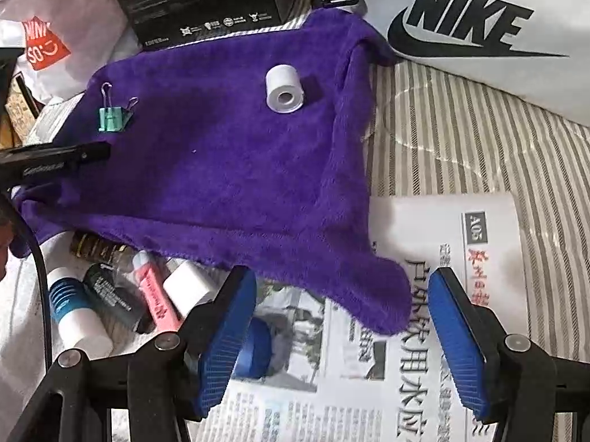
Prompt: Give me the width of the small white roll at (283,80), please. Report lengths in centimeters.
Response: ~2.7cm.

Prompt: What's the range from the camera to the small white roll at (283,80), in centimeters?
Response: ~26.5cm.

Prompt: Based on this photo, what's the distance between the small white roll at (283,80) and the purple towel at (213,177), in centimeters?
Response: ~9.4cm.

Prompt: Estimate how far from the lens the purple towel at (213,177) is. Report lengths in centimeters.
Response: ~25.5cm.

